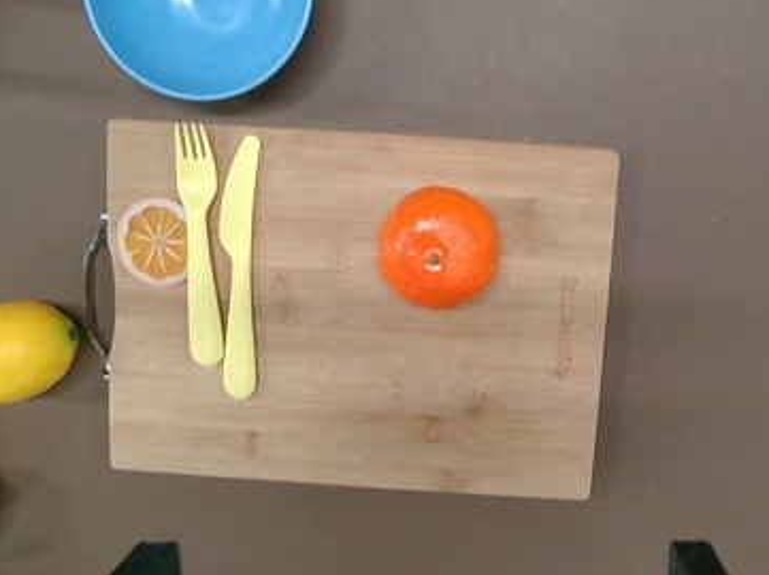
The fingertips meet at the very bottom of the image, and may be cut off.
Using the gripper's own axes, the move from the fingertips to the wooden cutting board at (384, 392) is 54 mm left, 69 mm down and 385 mm forward.
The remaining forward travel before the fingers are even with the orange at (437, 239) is 315 mm.
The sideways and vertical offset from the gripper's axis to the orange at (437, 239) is 14 mm left and 39 mm up.
